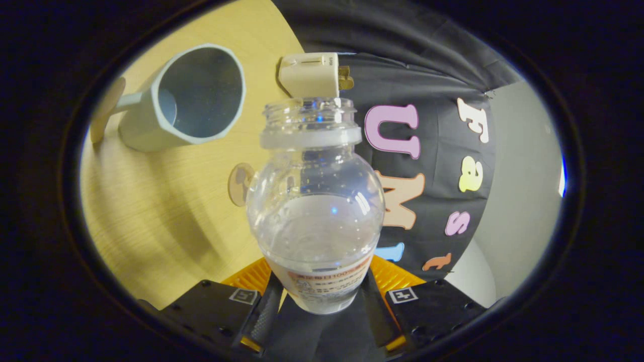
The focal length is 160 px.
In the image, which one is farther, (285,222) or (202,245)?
(202,245)

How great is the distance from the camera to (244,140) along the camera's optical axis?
0.901 ft

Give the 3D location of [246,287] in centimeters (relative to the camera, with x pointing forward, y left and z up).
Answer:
(7.7, 5.0, -7.3)

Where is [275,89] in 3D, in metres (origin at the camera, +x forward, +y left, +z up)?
(0.373, 0.141, 0.319)

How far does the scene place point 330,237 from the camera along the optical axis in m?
0.065

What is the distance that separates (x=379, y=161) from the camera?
77.6cm

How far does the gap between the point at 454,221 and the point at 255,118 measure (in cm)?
121.5

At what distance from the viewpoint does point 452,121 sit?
68.9 cm

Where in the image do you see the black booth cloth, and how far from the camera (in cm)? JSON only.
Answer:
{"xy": [443, 125], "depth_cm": 70.3}

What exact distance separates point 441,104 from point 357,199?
3.505 feet

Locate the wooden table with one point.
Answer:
(166, 216)

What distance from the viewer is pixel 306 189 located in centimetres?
6.4

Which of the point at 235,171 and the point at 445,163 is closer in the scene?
the point at 235,171

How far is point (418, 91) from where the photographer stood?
66.9cm

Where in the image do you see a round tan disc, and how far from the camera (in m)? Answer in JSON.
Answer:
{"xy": [240, 183], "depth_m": 0.267}

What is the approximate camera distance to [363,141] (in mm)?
762

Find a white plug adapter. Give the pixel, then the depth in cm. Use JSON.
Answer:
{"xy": [312, 75], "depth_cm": 30.9}

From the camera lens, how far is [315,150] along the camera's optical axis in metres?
0.063

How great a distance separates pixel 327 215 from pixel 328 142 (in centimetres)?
3.3

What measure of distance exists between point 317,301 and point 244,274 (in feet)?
0.183

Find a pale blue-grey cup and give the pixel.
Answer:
(186, 98)
